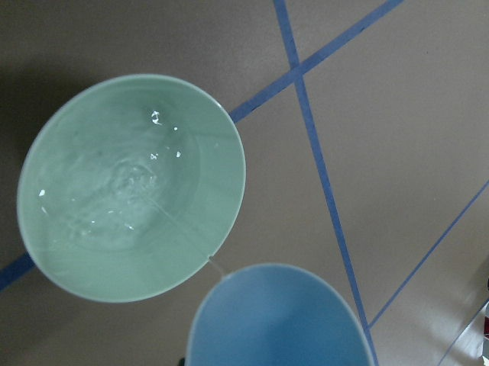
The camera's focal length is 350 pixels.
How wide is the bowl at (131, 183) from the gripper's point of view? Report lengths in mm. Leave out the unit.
120
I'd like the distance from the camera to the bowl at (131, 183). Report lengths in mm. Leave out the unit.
217
